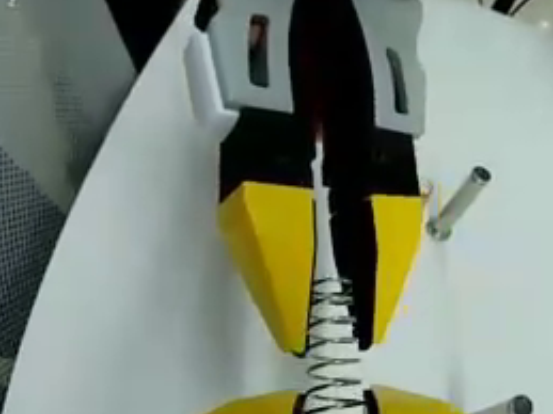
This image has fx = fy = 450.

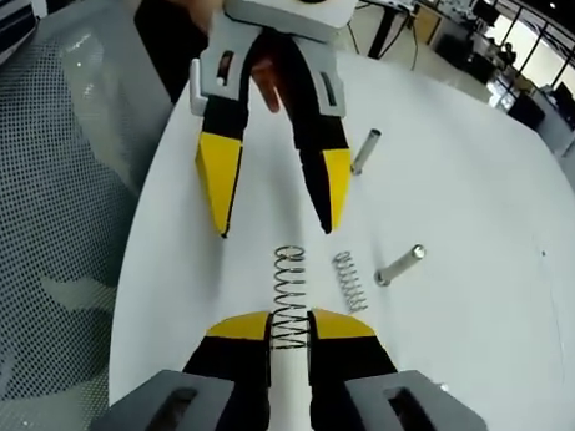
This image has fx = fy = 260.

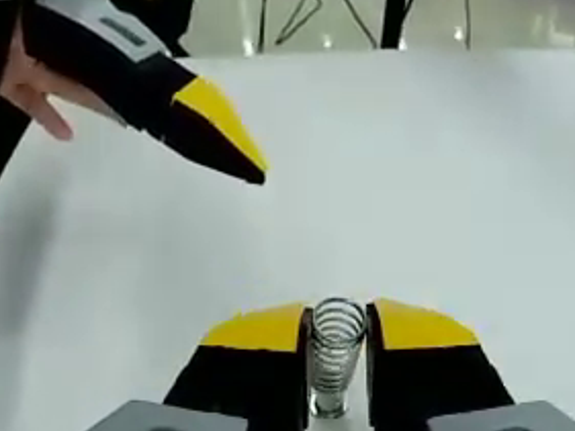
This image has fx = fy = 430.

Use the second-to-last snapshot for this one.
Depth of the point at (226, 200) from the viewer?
About 12.3 centimeters.
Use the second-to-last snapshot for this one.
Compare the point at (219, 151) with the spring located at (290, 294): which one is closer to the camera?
The point at (219, 151).
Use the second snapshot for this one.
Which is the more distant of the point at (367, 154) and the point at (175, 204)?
The point at (367, 154).
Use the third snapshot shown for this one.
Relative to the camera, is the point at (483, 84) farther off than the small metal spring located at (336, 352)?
Yep.
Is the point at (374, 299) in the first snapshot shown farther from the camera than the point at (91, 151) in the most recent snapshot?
Nope.
